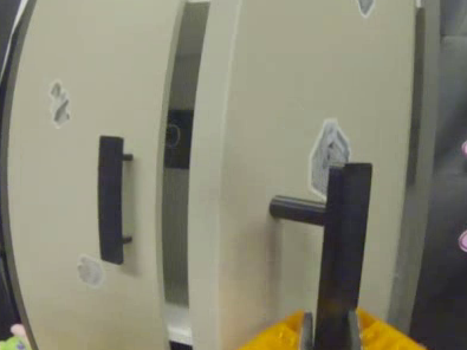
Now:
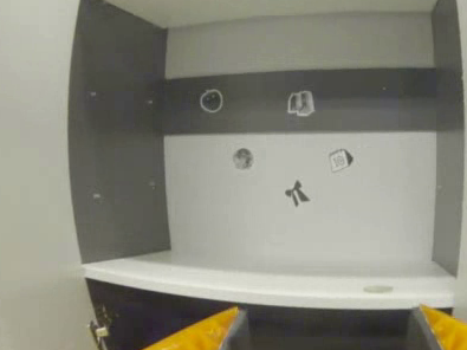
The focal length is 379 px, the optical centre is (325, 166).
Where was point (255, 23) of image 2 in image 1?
hidden
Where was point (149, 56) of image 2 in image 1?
hidden
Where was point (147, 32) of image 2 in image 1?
hidden
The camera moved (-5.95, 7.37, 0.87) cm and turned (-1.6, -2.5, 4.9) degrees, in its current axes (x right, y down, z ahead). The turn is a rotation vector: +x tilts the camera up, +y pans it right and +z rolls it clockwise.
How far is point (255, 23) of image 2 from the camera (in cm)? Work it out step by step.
Match in image 1: hidden, so can't triangulate
Depth ~ 61.5 cm
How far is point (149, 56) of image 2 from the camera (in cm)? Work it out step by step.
Match in image 1: hidden, so can't triangulate
Depth ~ 59.0 cm
